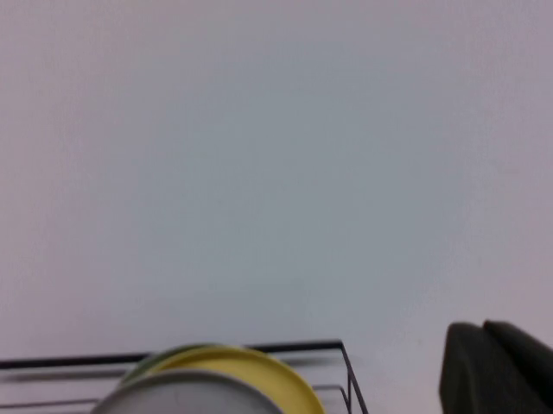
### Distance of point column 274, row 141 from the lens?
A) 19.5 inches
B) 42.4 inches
A

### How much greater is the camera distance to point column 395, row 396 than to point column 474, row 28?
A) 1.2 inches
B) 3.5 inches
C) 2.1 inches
B

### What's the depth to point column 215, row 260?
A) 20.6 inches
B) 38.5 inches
A

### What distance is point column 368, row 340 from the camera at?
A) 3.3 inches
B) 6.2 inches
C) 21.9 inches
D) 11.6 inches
C

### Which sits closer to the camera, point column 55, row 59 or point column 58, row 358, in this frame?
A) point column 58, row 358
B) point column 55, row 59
B

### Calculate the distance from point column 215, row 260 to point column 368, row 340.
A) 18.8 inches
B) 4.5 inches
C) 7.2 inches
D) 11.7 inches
C

